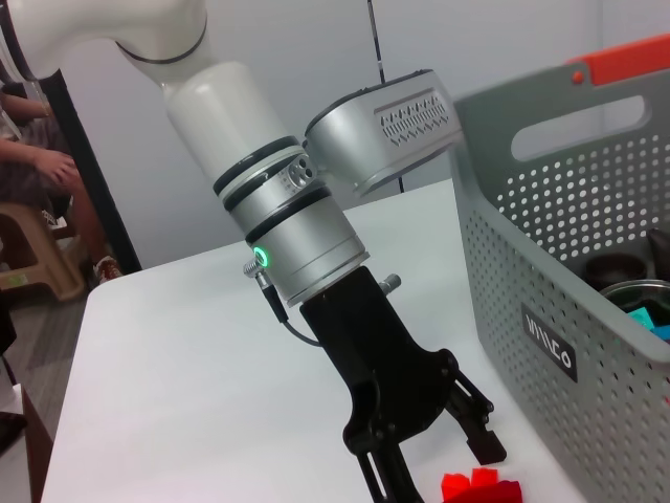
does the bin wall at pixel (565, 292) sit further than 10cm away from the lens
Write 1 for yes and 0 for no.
1
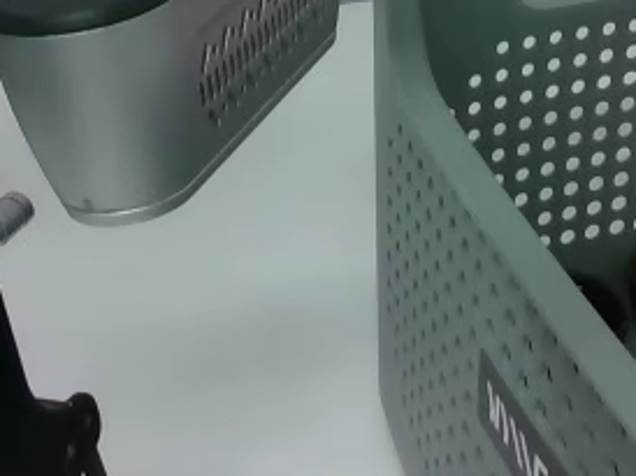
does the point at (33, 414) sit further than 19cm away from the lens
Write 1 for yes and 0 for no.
1
